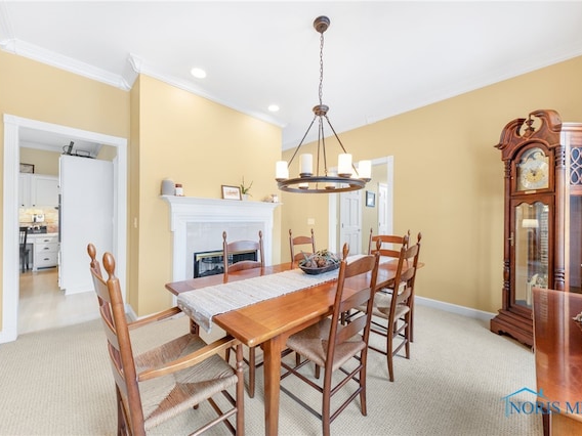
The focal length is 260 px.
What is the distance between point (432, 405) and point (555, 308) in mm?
948

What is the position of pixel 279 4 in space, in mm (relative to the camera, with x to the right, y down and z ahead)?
(-94, -1636, 1968)

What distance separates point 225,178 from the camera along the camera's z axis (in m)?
3.60

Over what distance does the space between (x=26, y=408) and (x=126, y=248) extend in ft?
5.73

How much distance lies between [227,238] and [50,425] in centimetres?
236

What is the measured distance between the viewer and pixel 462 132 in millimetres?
3207

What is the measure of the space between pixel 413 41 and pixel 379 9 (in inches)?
22.2

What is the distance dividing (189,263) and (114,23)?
248cm

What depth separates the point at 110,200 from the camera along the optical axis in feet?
13.9

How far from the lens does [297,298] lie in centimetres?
157

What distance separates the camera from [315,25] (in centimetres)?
211

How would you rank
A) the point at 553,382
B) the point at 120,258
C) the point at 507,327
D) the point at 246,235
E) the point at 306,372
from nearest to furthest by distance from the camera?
the point at 553,382 < the point at 306,372 < the point at 507,327 < the point at 120,258 < the point at 246,235

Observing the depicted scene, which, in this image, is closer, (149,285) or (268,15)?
(268,15)

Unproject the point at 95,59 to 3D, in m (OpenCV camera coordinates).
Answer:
(-2.06, -1.67, 2.66)

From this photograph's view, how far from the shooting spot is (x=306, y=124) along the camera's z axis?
447 centimetres

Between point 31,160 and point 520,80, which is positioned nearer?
point 520,80

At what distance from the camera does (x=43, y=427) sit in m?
1.44

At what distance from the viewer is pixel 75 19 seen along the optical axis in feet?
6.98

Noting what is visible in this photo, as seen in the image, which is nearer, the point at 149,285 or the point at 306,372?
the point at 306,372

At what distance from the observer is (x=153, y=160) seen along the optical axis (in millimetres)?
2900

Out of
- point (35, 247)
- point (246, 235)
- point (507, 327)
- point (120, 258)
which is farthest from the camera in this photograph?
point (35, 247)

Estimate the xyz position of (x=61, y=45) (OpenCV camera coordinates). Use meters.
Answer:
(-2.23, -1.68, 2.45)

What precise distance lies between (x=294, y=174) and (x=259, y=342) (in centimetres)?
445
